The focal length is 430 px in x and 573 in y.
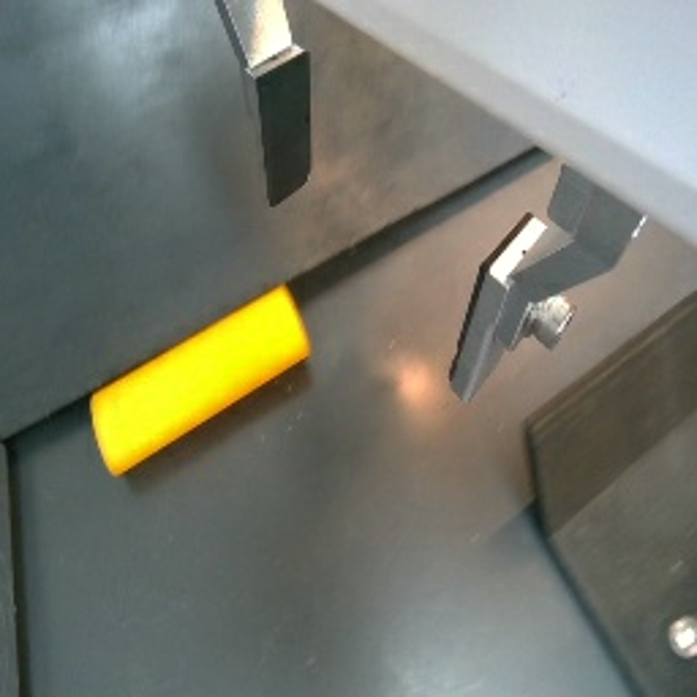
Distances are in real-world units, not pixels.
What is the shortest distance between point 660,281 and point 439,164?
13.6cm

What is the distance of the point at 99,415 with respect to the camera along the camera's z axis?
0.189m

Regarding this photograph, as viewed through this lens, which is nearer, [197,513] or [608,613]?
[608,613]

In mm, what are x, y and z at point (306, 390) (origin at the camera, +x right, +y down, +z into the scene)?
(-17, 15, 219)

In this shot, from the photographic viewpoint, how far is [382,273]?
0.250m

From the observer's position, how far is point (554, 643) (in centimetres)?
16.7

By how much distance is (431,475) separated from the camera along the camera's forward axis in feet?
0.648

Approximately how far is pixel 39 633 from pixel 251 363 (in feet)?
0.393

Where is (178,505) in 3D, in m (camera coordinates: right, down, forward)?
(-0.074, 0.053, 0.195)

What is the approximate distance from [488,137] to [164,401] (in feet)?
0.733

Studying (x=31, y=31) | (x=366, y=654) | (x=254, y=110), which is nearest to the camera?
(x=254, y=110)

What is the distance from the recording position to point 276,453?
20.4 cm

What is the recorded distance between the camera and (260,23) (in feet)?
0.455

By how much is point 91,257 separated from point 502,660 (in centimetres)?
22.6

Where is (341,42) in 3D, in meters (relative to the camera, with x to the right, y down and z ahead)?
(0.001, -0.128, 0.234)

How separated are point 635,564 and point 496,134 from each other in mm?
197

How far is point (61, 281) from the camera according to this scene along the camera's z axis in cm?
20.2

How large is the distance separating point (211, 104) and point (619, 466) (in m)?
0.233

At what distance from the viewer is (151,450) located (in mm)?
195

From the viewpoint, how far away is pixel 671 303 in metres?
0.235

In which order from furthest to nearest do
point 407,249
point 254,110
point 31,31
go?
point 407,249 → point 31,31 → point 254,110

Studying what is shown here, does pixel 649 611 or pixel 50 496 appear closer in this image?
pixel 649 611
